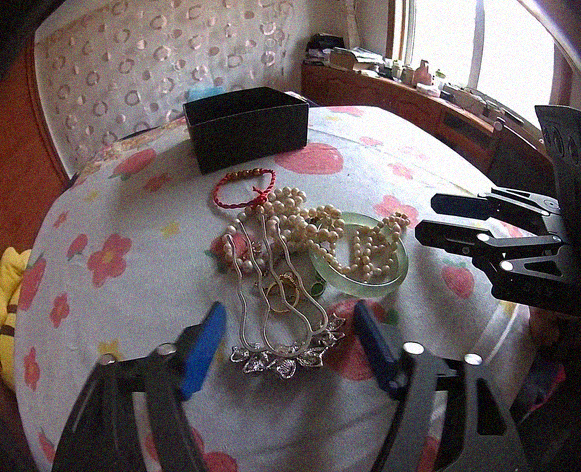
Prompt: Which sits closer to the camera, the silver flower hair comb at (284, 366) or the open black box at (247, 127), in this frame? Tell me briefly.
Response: the silver flower hair comb

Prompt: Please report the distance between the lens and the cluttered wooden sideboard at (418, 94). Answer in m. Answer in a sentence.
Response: Its depth is about 0.931 metres.

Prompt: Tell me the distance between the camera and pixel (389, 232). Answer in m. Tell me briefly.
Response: 0.151 metres.

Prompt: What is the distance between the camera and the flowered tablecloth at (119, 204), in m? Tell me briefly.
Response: Roughly 0.192 metres.

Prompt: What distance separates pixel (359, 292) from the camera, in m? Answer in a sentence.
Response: It's 0.124 metres away.

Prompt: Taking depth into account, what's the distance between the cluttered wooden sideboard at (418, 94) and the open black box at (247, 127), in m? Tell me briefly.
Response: Best guess: 1.339 metres.

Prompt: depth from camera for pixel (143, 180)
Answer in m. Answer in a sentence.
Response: I'd say 0.217 metres.

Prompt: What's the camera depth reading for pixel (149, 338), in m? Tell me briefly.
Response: Estimated at 0.110 metres.

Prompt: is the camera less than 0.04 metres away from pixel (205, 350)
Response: no

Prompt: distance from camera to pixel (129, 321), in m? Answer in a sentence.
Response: It's roughly 0.115 metres from the lens.

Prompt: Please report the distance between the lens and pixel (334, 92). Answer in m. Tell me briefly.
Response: Approximately 1.542 metres.

